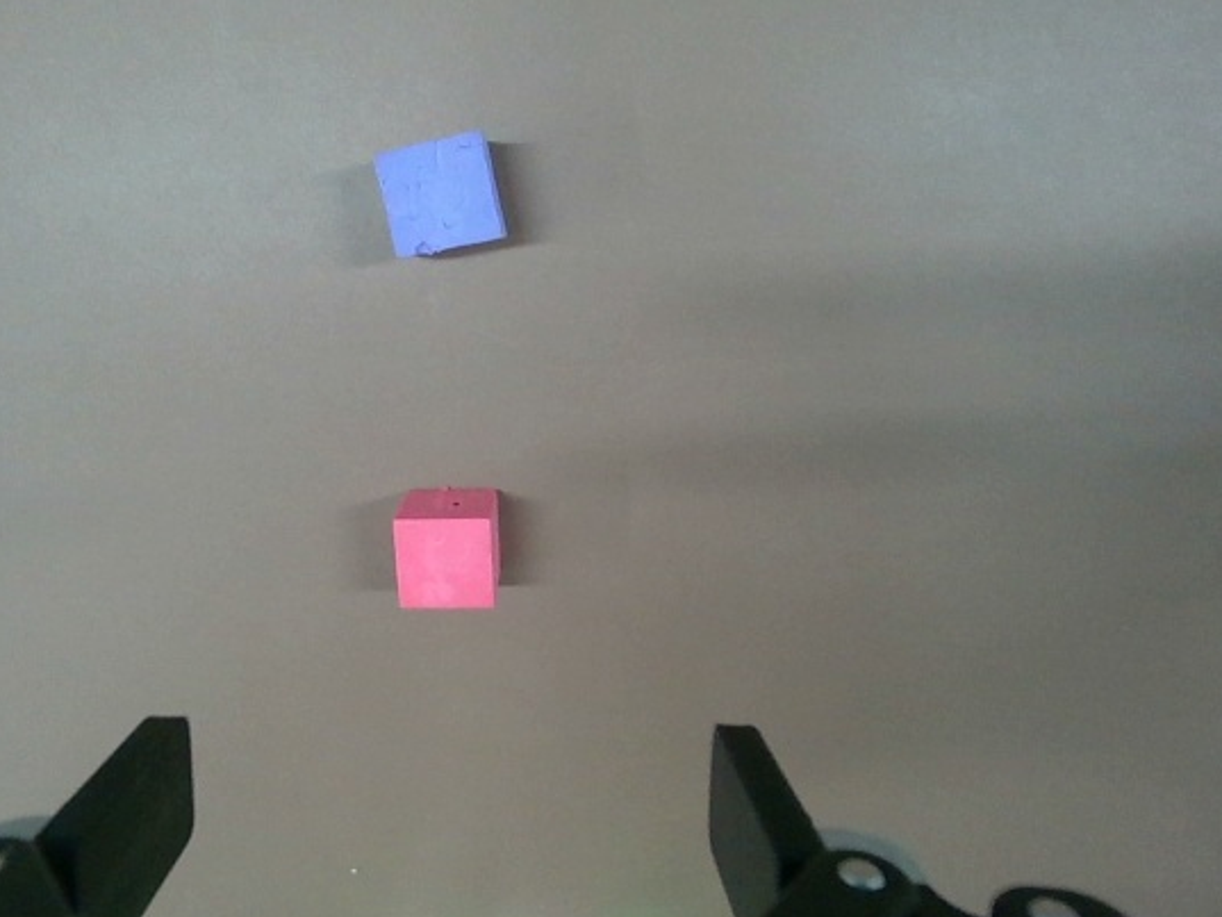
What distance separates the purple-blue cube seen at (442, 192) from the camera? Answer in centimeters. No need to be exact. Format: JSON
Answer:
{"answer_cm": 49}
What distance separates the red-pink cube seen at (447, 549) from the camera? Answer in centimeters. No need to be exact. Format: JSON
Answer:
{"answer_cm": 54}
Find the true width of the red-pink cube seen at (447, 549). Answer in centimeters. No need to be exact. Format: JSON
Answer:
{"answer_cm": 7}
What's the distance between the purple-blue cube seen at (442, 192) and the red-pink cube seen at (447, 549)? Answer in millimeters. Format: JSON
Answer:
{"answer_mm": 211}
